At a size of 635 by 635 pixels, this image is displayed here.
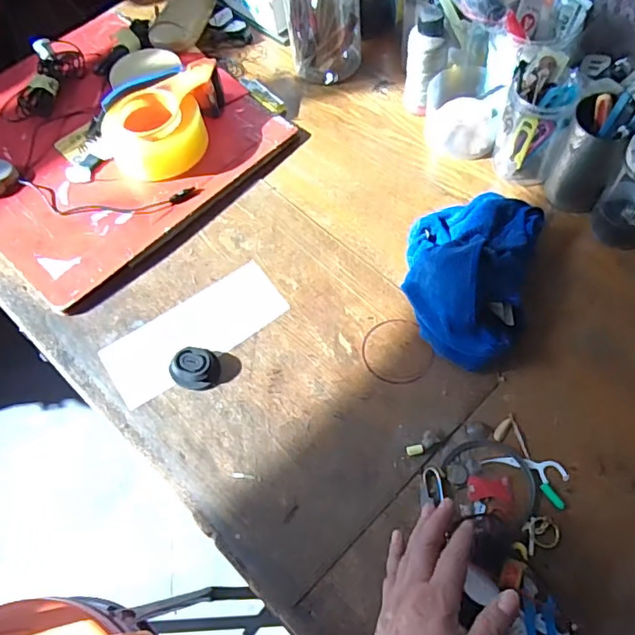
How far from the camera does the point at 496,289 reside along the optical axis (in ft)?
1.76

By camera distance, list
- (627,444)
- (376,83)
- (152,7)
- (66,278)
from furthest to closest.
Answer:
(152,7)
(376,83)
(66,278)
(627,444)

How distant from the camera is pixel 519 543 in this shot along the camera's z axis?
46.7cm

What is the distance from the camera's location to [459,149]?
0.68 m

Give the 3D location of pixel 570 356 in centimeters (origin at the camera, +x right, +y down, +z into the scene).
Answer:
(25.3, 3.9, 54.6)

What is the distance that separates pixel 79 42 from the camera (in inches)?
32.37

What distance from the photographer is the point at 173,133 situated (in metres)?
0.68

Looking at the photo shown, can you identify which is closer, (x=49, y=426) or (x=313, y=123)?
(x=313, y=123)

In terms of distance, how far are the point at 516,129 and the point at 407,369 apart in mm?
293

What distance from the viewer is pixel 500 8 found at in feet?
1.97

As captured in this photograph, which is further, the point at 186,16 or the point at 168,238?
the point at 186,16

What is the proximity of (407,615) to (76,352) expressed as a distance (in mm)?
425

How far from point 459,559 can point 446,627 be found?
0.05 metres

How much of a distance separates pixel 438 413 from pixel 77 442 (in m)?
1.12

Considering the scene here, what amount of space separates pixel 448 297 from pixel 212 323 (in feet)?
0.84

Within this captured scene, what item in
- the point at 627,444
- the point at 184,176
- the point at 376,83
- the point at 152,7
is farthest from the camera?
the point at 152,7

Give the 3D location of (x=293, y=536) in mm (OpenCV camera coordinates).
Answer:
(-21, 195, 485)

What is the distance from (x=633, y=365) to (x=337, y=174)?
0.40 meters

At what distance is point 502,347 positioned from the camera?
51.8cm

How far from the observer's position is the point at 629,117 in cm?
53.4

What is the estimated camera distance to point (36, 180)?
2.317 feet

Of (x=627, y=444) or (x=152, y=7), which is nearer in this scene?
(x=627, y=444)

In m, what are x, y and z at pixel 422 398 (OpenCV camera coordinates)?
(0.104, 0.080, 0.544)
